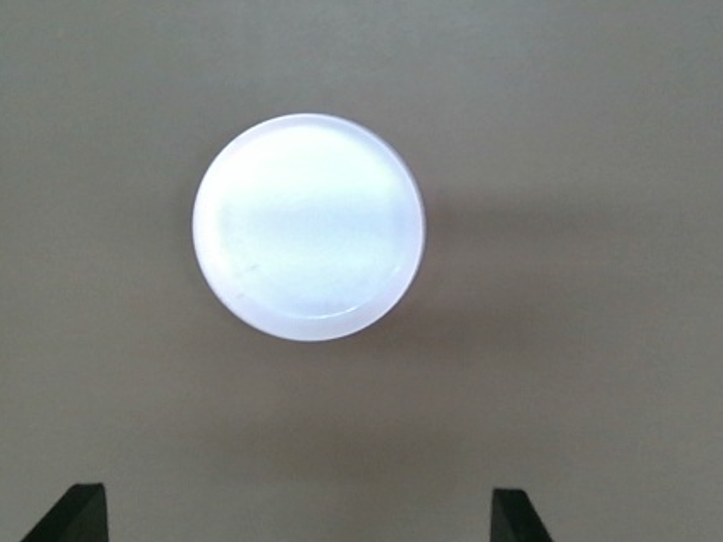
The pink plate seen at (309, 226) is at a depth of 54 cm.
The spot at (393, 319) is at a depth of 56 cm.
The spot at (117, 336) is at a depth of 57 cm.
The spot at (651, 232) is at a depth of 53 cm.
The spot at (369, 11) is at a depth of 50 cm.
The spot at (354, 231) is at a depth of 54 cm.
